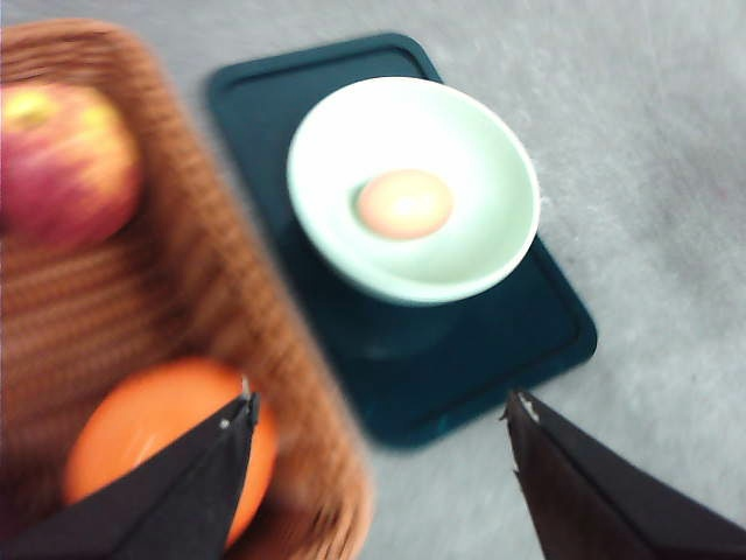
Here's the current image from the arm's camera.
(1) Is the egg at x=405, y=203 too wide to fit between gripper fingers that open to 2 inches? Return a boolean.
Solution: True
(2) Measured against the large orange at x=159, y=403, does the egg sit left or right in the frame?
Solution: right
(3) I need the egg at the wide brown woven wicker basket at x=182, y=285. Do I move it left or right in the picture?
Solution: left
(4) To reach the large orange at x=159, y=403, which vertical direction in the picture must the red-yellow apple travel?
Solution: down
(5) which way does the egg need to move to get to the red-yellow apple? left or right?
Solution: left
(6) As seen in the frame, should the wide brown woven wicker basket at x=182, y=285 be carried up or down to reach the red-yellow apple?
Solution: up
